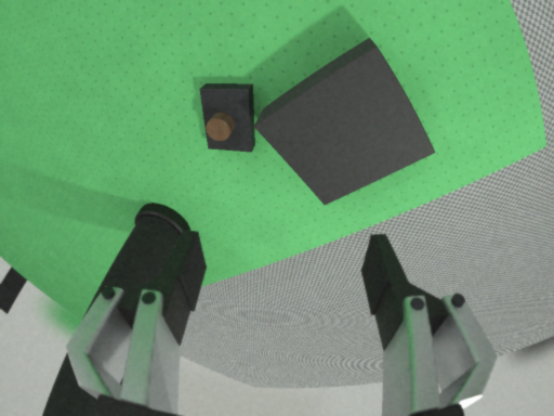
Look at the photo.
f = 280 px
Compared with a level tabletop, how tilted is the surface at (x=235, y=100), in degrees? Approx. 0 degrees
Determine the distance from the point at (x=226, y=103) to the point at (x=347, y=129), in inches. Approx. 4.4 in
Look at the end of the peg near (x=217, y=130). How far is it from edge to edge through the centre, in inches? Approx. 0.9 in
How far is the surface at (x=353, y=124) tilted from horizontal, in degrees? Approx. 0 degrees
